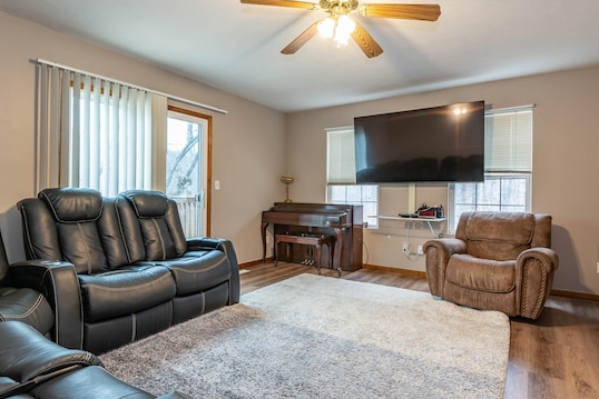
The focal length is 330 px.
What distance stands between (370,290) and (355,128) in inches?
90.6

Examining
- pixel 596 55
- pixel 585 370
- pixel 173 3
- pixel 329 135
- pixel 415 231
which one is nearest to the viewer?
pixel 585 370

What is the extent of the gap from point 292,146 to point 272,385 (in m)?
4.31

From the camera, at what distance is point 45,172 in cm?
292

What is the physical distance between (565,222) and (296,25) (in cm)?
346

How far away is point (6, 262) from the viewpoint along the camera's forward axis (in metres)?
2.28

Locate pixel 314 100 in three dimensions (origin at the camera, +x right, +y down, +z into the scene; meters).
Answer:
(0.24, -1.48, 4.87)

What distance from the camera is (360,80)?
395 cm

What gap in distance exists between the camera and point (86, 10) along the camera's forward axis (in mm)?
2609

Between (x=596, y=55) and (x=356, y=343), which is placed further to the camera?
(x=596, y=55)

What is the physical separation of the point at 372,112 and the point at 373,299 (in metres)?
2.74

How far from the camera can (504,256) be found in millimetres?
3246

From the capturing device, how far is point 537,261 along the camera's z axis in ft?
8.63

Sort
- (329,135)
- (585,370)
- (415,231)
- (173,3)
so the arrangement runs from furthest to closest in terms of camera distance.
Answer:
(329,135) > (415,231) > (173,3) > (585,370)

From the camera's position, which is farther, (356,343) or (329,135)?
(329,135)

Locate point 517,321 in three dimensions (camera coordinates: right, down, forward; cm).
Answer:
(191, 107, 279)

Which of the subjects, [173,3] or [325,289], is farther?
[325,289]

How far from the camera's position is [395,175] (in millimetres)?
4373

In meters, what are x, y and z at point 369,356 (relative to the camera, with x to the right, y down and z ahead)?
(0.46, 1.02, 2.14)

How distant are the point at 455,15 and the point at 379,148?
2180mm

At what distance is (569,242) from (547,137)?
118cm

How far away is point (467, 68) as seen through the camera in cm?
345

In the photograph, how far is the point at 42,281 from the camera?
79.9 inches
